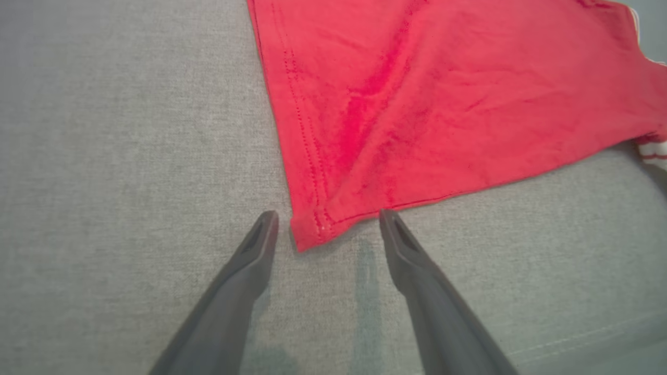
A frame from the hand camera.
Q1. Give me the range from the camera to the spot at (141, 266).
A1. 103 millimeters

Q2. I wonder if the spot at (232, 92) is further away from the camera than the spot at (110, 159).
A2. yep

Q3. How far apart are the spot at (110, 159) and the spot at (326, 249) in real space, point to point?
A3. 109 millimeters

